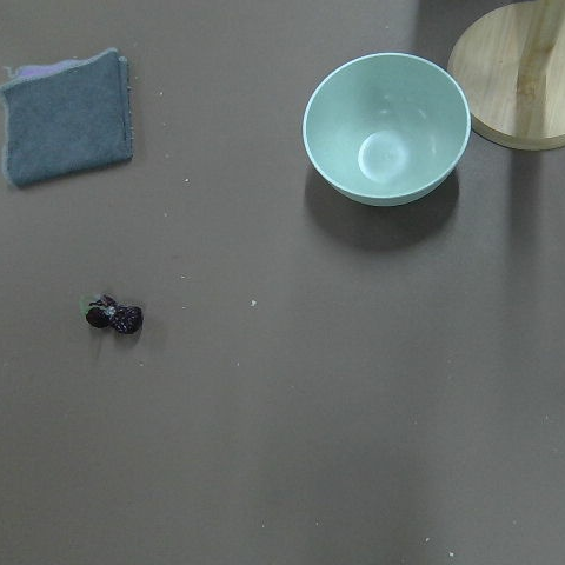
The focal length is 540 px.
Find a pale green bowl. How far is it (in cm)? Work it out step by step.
Pixel: (387, 118)
Endpoints: (330, 183), (443, 71)
Apparent span = sqrt((443 - 330)^2 + (183 - 71)^2) = 159 px
Physical span: about 13.0 cm
Distance = focal length * physical span / apparent span = 540 * 13.0 / 159 = 44.2 cm
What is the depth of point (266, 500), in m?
0.417
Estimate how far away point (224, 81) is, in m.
0.533
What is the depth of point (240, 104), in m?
0.523
